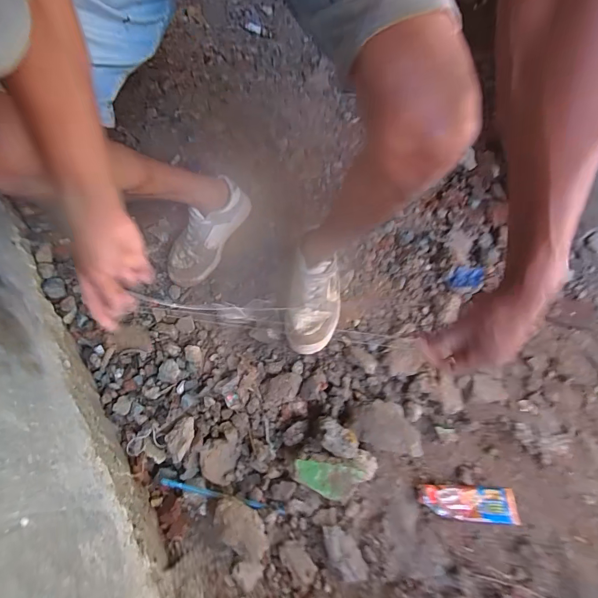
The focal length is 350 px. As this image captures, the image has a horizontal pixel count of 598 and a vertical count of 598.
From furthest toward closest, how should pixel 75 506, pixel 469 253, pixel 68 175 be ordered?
pixel 469 253 → pixel 75 506 → pixel 68 175

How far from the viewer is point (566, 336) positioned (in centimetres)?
74.7

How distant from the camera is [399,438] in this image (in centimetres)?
62.6

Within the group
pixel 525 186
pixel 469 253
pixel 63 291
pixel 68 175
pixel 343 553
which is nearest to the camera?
pixel 525 186

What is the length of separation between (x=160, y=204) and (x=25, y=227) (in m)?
0.298

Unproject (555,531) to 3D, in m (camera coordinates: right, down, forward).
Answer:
(0.433, 0.393, 0.593)

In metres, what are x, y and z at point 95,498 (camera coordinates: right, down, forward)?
(-0.252, 0.247, 0.435)

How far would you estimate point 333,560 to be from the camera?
567 millimetres

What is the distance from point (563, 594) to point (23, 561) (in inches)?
28.94

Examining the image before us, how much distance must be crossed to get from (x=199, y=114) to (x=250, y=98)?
163mm

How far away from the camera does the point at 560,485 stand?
62.6 centimetres

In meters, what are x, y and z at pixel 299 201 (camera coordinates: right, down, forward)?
(0.001, -0.243, 0.874)

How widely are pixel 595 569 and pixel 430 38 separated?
0.805 meters

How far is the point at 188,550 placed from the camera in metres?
0.567

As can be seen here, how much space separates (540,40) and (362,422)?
1.876 ft

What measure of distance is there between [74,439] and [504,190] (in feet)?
3.409

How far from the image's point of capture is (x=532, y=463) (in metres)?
0.640

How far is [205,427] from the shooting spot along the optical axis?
0.638m

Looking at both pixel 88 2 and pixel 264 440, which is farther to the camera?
pixel 264 440

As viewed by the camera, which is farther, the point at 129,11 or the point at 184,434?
the point at 184,434

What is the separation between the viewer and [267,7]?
1274 mm

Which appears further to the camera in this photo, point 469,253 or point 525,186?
point 469,253

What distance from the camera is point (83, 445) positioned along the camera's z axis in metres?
0.479
